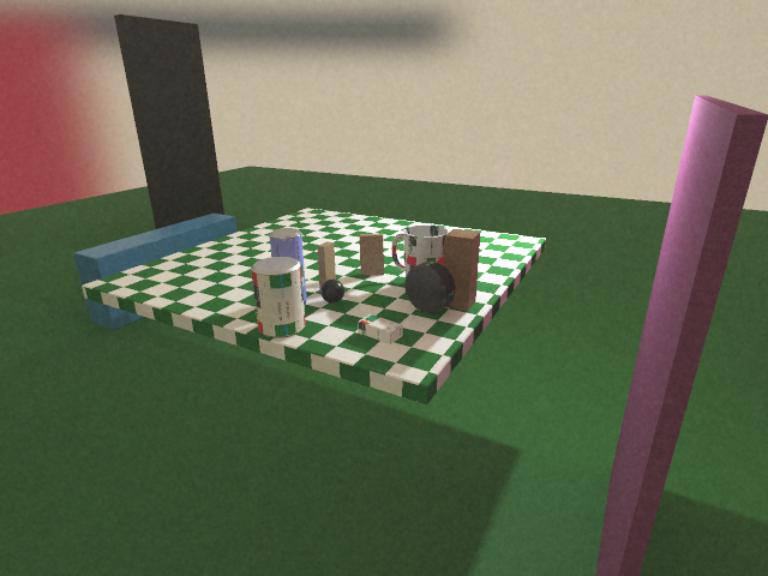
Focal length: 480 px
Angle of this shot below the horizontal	23°
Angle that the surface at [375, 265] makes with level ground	90°
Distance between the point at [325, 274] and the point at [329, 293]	5.7 cm
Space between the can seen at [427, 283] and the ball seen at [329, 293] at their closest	10.8 cm
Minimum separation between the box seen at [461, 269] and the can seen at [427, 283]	0.9 cm
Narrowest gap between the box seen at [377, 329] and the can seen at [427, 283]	8.6 cm
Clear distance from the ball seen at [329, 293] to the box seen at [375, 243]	11.5 cm
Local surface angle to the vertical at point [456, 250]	0°
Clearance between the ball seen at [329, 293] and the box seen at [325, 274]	1.4 cm
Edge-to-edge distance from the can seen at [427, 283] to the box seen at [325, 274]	15.0 cm
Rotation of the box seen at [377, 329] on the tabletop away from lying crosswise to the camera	37°
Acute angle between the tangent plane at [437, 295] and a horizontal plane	90°
